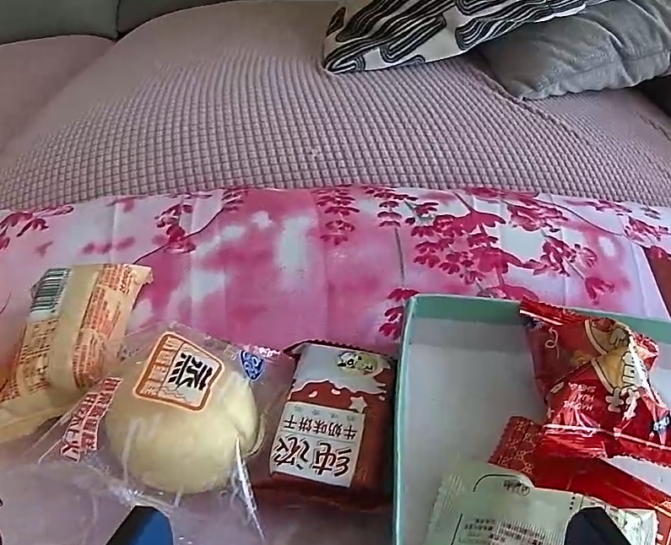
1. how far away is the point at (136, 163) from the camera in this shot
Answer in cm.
37.2 cm.
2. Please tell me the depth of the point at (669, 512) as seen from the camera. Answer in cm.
15.9 cm.
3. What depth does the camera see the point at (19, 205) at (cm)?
36.6 cm.
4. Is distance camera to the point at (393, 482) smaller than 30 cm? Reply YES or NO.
YES.
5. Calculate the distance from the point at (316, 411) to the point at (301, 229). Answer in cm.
13.2 cm.
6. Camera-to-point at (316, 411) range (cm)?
19.0 cm.
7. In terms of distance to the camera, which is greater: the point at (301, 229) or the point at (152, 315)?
The point at (301, 229).
